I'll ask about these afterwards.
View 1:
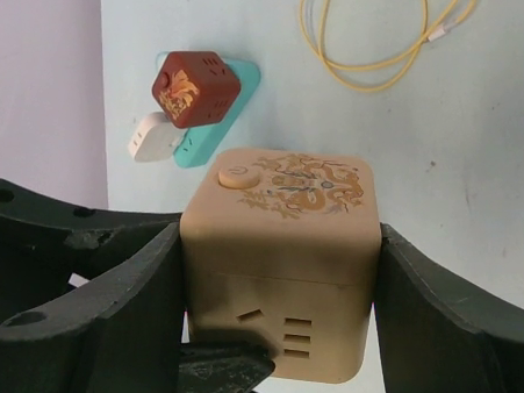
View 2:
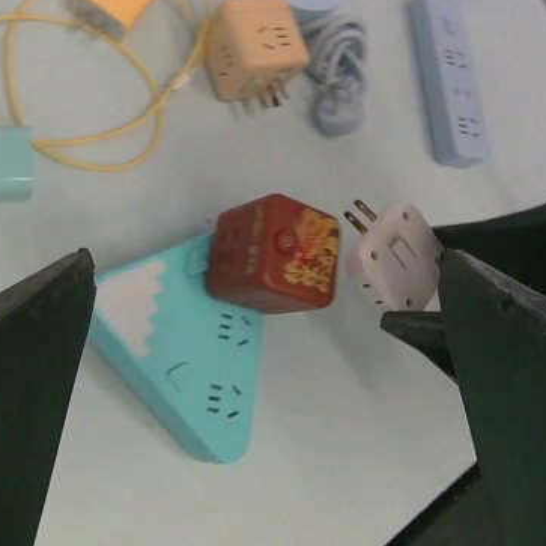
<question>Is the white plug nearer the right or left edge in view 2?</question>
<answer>right</answer>
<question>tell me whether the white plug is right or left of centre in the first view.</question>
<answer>left</answer>
